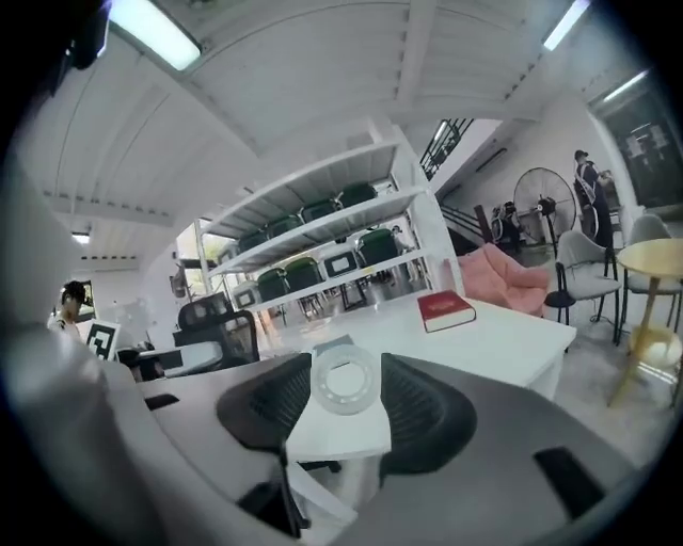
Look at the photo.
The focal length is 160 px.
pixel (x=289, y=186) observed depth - 1.27 meters
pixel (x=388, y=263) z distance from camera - 1.11 meters
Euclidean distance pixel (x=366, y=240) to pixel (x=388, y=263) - 0.29 meters
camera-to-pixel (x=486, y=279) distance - 1.39 meters
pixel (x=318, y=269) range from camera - 1.36 meters
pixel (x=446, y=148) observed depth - 3.78 meters
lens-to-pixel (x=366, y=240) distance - 1.26 meters
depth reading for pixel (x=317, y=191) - 1.54 meters
